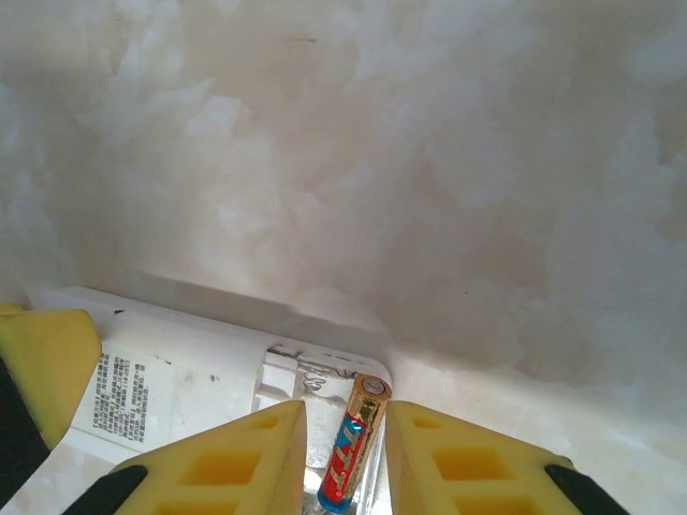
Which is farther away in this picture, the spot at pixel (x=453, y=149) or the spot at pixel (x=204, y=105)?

the spot at pixel (x=204, y=105)

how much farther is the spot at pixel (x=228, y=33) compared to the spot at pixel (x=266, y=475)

approx. 7.9 cm

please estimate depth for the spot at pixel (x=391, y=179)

approx. 12.5 cm

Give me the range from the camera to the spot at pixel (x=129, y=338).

approx. 13.2 cm

